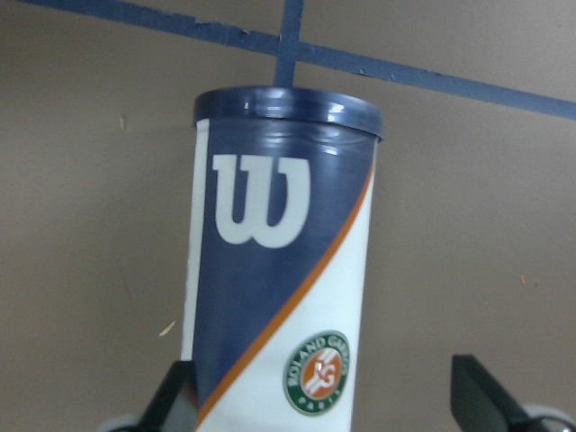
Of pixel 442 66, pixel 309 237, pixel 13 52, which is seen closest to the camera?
pixel 309 237

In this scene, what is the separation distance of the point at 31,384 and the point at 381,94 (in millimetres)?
224

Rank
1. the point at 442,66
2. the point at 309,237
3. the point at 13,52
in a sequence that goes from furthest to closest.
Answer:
the point at 442,66
the point at 13,52
the point at 309,237

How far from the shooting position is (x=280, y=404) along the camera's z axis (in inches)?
5.65

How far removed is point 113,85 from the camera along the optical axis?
19.6cm

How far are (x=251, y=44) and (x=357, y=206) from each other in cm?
10.8

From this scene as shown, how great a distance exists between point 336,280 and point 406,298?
9.8cm

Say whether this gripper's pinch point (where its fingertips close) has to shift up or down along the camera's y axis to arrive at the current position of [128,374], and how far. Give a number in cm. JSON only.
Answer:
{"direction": "down", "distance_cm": 1.9}

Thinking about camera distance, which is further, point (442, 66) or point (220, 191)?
point (442, 66)

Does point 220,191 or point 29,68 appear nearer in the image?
point 220,191

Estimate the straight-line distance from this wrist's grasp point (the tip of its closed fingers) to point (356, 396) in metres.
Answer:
0.082

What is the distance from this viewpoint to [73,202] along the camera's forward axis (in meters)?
0.195

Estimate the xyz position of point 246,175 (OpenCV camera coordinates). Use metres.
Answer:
(-0.015, -0.014, 0.141)

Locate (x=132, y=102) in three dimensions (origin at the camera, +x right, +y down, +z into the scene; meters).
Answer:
(-0.074, -0.055, 0.198)

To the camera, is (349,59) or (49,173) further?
(349,59)

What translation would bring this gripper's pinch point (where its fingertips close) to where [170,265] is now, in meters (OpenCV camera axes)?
(-0.070, -0.034, 0.045)

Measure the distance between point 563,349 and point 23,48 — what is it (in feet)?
1.093

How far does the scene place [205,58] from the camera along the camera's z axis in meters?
0.203

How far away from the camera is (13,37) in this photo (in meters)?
0.187

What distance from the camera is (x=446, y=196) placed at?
232 millimetres

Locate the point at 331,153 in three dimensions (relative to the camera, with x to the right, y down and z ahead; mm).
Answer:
(14, -22, 142)

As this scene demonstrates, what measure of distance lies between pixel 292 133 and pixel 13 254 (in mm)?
145

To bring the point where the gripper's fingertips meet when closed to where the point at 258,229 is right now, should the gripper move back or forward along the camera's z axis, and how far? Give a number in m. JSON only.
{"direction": "back", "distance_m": 0.020}

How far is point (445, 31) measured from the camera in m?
0.226

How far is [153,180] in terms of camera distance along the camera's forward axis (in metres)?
0.201

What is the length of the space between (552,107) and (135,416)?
0.927ft

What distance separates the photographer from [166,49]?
0.654 feet
